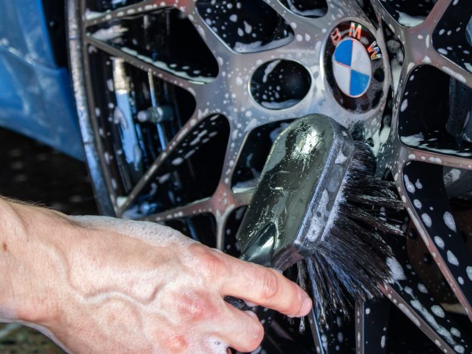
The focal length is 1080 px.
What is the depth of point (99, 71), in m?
1.00
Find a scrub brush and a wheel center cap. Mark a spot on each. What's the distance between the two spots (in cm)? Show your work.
Scrub brush: at (322, 216), depth ~ 76.8 cm
Wheel center cap: at (354, 66), depth ~ 80.6 cm
Offset in the image plane ~ 11.2 cm
Depth offset = 80.6 - 76.8 = 3.8 cm
Total distance = sqrt(offset in the image plane**2 + depth offset**2) = sqrt(11.2**2 + 3.8**2) = 11.8 cm
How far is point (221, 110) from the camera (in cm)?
89.7
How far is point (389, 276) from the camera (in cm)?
78.4
